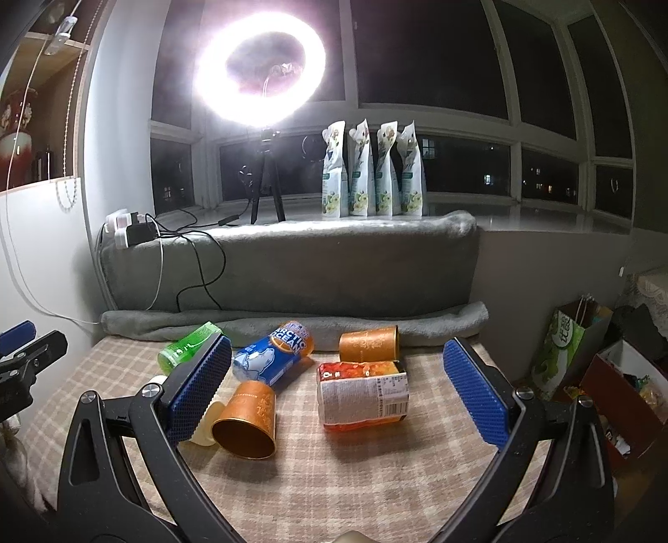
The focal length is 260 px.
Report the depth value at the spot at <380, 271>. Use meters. Approximately 0.438 meters.
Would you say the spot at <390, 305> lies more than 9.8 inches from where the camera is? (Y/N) Y
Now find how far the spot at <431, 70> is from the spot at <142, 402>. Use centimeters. 145.8 centimeters
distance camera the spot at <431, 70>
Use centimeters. The camera is 95.2 centimeters from the spot at <431, 70>.
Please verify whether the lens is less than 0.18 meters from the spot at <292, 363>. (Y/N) N
